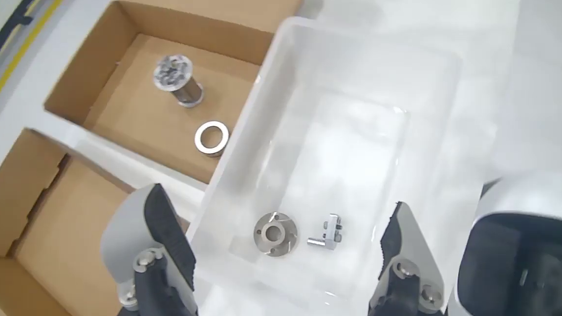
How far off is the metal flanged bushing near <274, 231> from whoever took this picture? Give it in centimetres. Approx. 29.6 centimetres.
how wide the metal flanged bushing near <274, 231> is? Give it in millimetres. Approx. 55 millimetres.
